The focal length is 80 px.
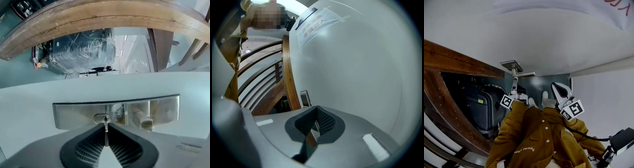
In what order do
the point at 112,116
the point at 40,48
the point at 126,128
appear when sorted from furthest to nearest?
the point at 40,48
the point at 112,116
the point at 126,128

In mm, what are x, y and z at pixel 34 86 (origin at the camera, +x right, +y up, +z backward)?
(-209, -5, -182)

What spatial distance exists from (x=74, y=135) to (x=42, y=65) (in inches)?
53.87

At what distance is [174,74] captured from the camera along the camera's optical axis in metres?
0.17

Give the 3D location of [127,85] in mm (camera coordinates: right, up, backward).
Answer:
(48, -4, -166)

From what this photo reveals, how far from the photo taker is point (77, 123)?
6.21 inches

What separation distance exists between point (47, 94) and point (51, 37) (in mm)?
408

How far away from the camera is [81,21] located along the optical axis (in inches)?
12.11

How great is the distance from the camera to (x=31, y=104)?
17.8 cm

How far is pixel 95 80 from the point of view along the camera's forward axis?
0.17m

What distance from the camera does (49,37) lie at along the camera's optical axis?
1.232ft

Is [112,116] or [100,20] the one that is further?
[100,20]

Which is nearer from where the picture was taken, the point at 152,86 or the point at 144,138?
the point at 144,138

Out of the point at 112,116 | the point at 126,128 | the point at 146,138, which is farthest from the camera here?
the point at 112,116

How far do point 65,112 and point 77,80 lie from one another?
0.08 meters

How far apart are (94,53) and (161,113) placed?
2.892ft

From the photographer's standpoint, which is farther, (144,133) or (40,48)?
(40,48)

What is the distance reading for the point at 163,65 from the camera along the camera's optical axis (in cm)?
124.7

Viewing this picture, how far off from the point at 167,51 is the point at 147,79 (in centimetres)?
102.3

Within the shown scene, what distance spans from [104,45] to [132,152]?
88.7 centimetres

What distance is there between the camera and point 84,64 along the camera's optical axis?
3.561 feet

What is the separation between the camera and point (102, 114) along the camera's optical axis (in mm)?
153

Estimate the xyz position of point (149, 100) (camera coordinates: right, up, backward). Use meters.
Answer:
(0.099, -0.037, -0.157)
